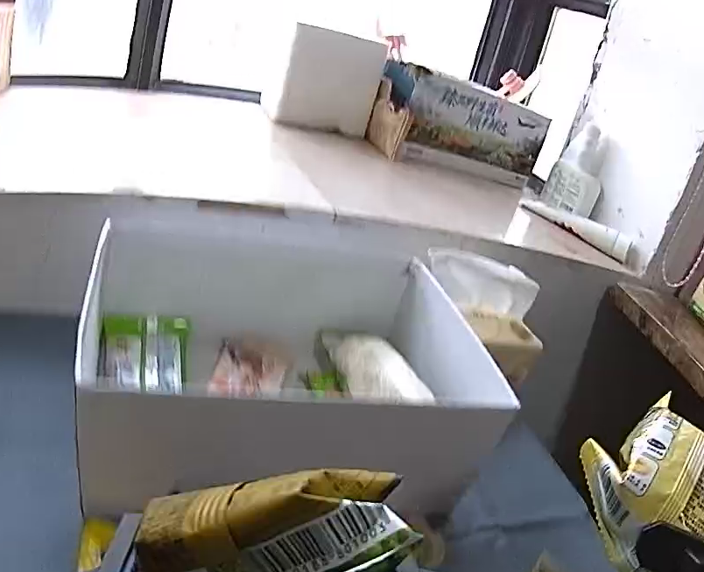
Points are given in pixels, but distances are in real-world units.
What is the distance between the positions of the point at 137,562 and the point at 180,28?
3.319ft

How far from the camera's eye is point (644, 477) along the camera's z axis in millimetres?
178

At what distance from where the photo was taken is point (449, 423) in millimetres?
338

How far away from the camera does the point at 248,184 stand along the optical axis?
1.813ft

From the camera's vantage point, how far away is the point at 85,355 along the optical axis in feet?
0.92

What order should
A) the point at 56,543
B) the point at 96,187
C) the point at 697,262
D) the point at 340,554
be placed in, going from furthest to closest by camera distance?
the point at 697,262
the point at 96,187
the point at 56,543
the point at 340,554

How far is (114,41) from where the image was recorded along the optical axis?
860mm

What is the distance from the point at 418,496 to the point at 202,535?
1.049ft

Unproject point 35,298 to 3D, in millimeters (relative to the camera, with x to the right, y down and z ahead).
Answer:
(-307, 2, 463)

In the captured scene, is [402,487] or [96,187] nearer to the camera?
[402,487]

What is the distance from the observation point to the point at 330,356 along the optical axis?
1.628 feet

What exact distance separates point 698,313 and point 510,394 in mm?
609

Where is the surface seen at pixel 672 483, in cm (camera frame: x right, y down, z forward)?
(12.7, 6.7, 17.1)

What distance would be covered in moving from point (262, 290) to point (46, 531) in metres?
0.28

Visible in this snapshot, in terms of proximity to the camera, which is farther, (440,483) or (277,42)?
(277,42)

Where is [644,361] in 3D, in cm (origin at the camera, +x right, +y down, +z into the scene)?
(55.9, 11.4, 90.7)

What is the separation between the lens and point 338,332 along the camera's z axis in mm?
527

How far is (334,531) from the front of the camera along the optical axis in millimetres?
87

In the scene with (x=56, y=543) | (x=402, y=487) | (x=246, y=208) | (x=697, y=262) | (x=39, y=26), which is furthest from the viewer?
(x=39, y=26)

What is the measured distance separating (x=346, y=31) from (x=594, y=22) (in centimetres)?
53.7

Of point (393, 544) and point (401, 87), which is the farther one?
point (401, 87)

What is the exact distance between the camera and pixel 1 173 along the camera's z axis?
0.43 m

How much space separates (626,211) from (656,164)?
3.95 inches
